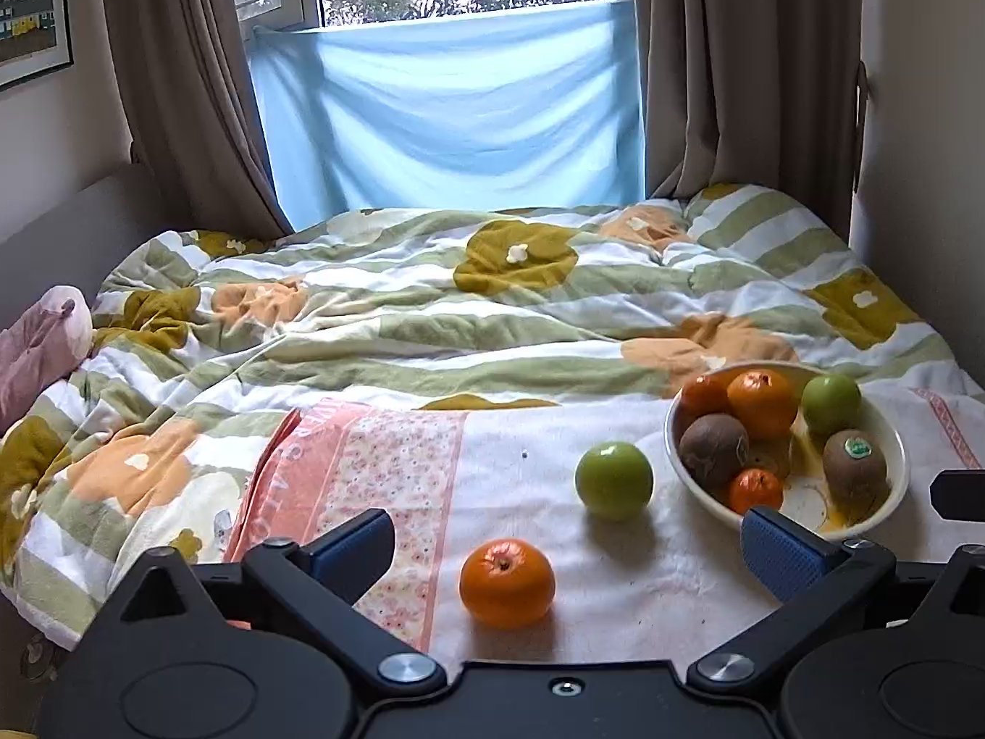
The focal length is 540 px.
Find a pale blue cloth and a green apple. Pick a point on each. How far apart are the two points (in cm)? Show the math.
Pale blue cloth: pixel (496, 111), depth ≈ 143.6 cm
Green apple: pixel (613, 474), depth ≈ 36.8 cm
Gap across the image ≈ 91.2 cm
Depth gap = 143.6 - 36.8 = 106.8 cm
Straight-line distance = √(gap across the image² + depth gap²) = √(91.2² + 106.8²) = 140.4 cm
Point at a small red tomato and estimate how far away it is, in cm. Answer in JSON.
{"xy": [754, 487], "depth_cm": 35.6}
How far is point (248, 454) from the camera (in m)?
0.738
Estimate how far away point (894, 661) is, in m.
0.056
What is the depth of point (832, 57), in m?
1.139
